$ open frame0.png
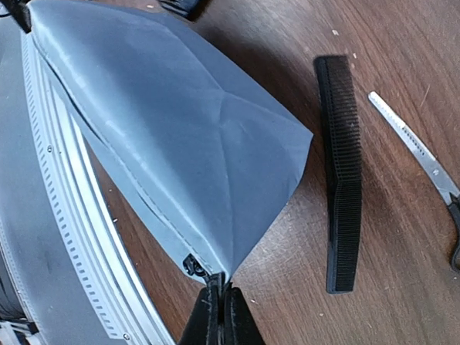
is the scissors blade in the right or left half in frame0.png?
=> Right.
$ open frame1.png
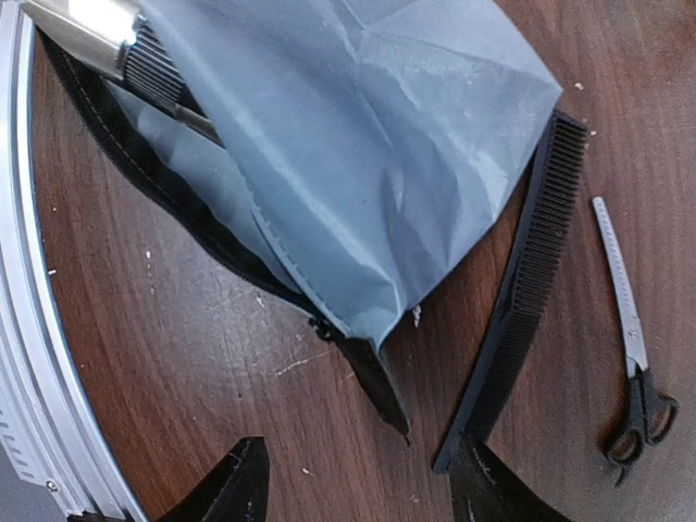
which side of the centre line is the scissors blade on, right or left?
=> Right.
